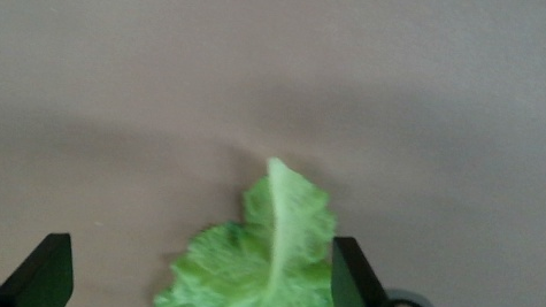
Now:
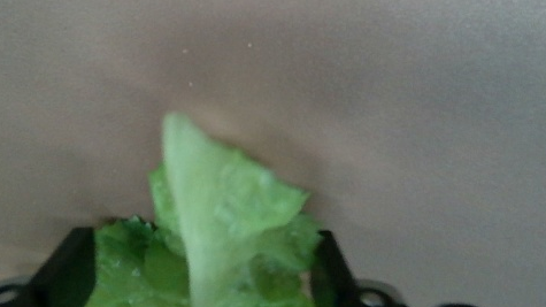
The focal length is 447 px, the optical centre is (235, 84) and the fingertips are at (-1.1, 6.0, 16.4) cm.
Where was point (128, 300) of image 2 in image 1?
[227, 270]
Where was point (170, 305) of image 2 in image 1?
[252, 269]
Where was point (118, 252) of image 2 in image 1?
[221, 242]
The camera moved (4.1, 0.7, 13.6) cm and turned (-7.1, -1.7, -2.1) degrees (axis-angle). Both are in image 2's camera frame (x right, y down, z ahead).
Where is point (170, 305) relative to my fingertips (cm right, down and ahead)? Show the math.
Same point in image 1: (252, 269)
Lens distortion: small
Without the rotation = (252, 269) rotated by (7.1, 1.7, 2.1) degrees = (259, 208)
Shift in y = 208 - 305 = -97 px
Pixels from centre = 208 - 84 = 124 px
Depth = (focal length · move down - pixels from centre · move ahead) / shift = (447 · 0.7 - 124 · 13.6) / (-97) = (312.9 - 1686.4) / (-97) = -1373.5 / (-97) = 14.2 cm
Right of the camera = (x - centre x) · depth / focal length = (170 - 235) · 14.2 / 447 = -2.1 cm
Down from the camera = (y - centre y) · depth / focal length = (305 - 84) · 14.2 / 447 = 7.0 cm
From the fingertips = (right, down, depth) - fingertips = (-2.1, 7.0, 14.2) - (-1.1, 6.0, 16.4) = (-1.0, 1.0, -2.2) cm
Between the fingers? yes
